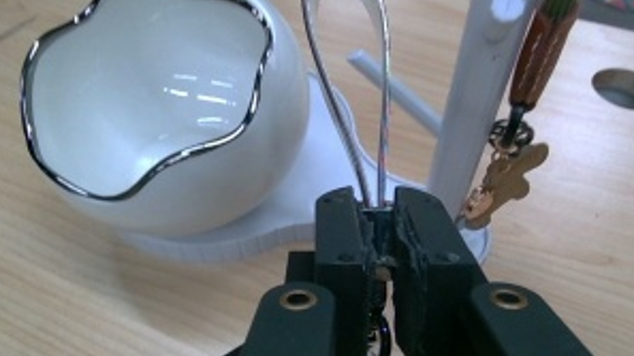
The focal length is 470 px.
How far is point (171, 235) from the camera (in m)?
0.211
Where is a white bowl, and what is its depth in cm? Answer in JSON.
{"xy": [165, 88], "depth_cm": 26.1}
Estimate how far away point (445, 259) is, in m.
0.079
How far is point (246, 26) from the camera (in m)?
0.213
